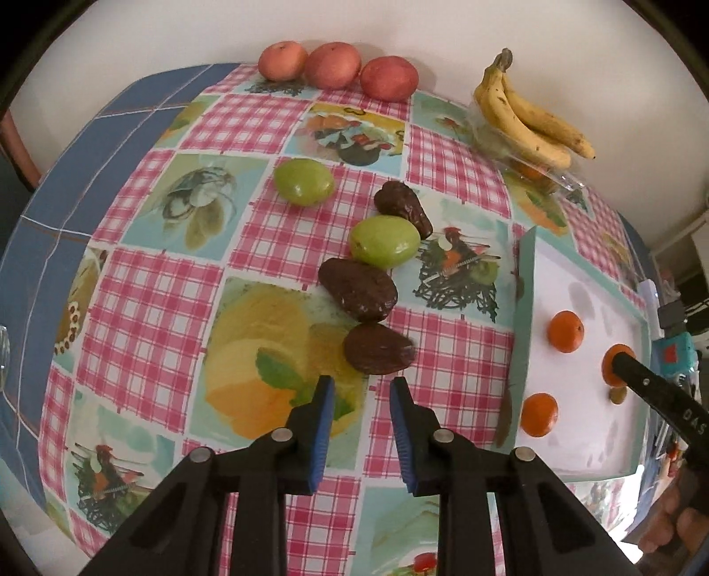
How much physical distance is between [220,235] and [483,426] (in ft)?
0.836

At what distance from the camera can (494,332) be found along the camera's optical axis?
208 millimetres

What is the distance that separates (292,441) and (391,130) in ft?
1.042

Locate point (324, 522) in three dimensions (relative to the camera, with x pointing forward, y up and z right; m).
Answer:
(0.141, -0.140, -0.023)

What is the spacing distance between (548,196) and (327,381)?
389 millimetres

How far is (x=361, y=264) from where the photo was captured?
179mm

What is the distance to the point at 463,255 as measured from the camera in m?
0.227

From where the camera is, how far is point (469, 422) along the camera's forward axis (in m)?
0.183

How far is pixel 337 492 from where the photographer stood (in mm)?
150

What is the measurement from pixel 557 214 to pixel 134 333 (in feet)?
1.580

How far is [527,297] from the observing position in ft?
0.657

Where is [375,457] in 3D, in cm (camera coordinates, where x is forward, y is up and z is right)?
(16.4, -9.7, 1.1)

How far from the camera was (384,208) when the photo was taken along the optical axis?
0.201 meters

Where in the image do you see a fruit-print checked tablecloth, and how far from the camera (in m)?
[146, 310], 0.160 m

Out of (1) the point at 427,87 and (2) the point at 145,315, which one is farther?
(1) the point at 427,87

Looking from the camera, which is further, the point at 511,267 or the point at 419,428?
the point at 511,267

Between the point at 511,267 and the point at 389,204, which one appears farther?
the point at 511,267

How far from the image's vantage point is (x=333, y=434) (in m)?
0.164
